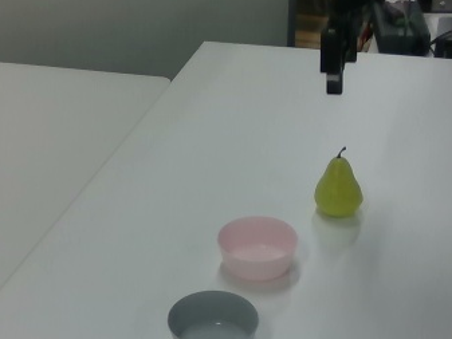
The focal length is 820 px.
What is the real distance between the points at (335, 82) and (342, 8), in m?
0.10
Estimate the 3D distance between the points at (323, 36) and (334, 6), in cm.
4.2
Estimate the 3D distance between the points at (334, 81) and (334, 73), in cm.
2.8
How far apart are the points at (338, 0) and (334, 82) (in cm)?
11.0
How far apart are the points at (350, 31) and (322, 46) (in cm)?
5.4
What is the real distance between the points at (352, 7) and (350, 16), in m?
0.05
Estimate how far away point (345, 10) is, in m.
1.07
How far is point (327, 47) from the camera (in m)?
1.08
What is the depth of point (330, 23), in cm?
108.6
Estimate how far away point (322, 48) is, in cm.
107.9
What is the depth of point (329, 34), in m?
1.07
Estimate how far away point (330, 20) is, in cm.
108.4
